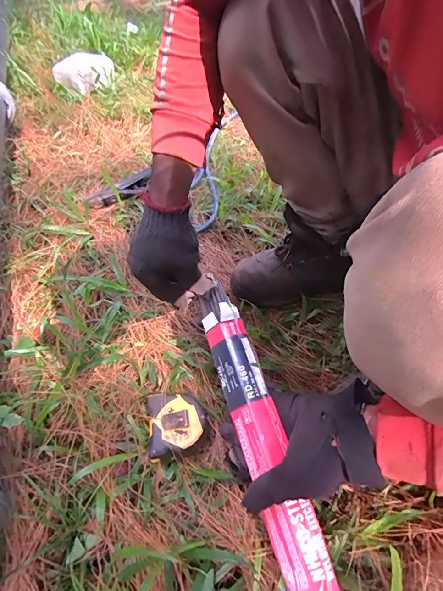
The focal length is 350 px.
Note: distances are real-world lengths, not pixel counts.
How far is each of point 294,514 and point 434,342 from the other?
290mm

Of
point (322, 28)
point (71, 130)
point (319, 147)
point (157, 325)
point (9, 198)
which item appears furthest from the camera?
point (71, 130)

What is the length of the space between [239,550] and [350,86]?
0.499 metres

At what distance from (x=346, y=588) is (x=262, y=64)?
1.714 ft

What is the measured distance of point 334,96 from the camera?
0.354m

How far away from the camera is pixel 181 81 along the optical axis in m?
0.388

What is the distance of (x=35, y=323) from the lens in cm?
61.2

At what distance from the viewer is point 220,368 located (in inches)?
17.47

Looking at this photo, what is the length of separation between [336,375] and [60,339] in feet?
1.429

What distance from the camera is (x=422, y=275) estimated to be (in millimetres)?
146

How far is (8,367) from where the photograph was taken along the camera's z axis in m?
0.539

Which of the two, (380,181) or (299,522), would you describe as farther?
(380,181)

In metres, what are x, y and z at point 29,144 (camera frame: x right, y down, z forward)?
(-0.564, -0.443, 1.032)

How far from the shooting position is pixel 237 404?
0.419m

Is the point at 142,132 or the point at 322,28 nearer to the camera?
the point at 322,28

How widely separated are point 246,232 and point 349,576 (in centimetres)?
56.6

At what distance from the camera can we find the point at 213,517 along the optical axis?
1.335ft

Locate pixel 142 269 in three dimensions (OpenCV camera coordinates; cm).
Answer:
(-9.7, -3.2, 43.5)

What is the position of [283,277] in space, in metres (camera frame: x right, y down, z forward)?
(0.107, -0.031, 0.610)

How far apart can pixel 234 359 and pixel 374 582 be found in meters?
0.258

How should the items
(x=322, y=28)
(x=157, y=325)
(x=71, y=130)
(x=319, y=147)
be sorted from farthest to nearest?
(x=71, y=130) → (x=157, y=325) → (x=319, y=147) → (x=322, y=28)

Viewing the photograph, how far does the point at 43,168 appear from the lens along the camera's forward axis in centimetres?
94.9

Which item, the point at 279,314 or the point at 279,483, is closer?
the point at 279,483
